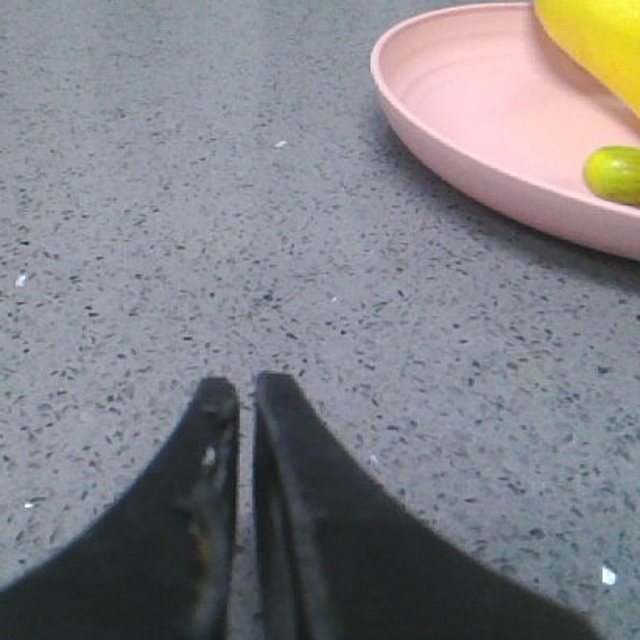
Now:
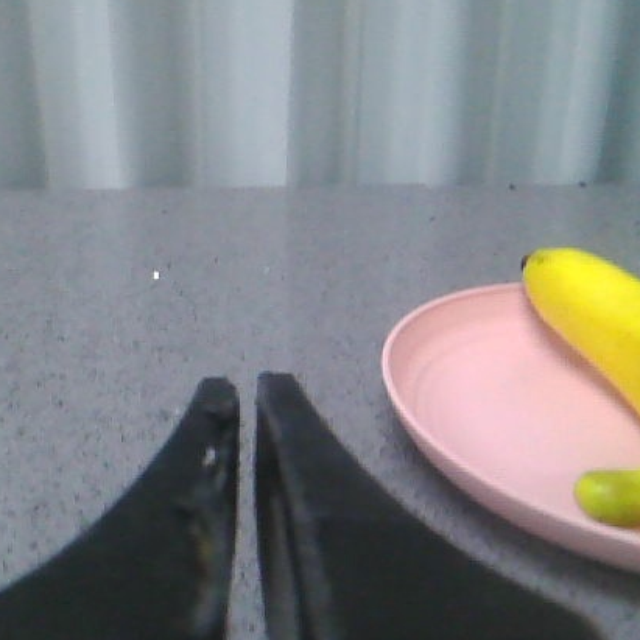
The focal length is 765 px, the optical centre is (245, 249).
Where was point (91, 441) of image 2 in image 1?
[36, 128]
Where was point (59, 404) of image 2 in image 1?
[1, 93]
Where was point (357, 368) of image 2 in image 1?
[339, 83]
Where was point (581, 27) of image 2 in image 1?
out of view
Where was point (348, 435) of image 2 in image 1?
[326, 139]
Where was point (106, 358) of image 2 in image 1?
[56, 57]
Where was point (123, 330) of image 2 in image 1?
[76, 34]
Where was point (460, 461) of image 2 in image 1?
[455, 145]
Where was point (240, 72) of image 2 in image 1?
out of view
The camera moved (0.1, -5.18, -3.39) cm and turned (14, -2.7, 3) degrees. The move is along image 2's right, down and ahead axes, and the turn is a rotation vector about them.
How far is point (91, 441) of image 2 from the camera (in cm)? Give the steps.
Same point in image 1: (36, 128)
Lens distortion: small
With the camera's turn undone = (36, 128) rotated by (-14, 2.7, -3) degrees = (75, 326)
Shift in y = 326 − 441 = -115 px
Pixels from centre = 326 − 249 = 77 px
Depth = (focal length × move down − pixels from centre × move ahead) / shift = (765 × (-5.18) − 77 × (-3.39)) / (-115) = (-3962.7 − (-261.03)) / (-115) = -3701.67 / (-115) = 32.2 cm
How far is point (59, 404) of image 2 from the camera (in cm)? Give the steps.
Same point in image 1: (1, 93)
Lens distortion: small
With the camera's turn undone = (1, 93) rotated by (-14, 2.7, -3) degrees = (41, 294)
Shift in y = 294 − 404 = -110 px
Pixels from centre = 294 − 249 = 45 px
Depth = (focal length × move down − pixels from centre × move ahead) / shift = (765 × (-5.18) − 45 × (-3.39)) / (-110) = (-3962.7 − (-152.55)) / (-110) = -3810.15 / (-110) = 34.6 cm
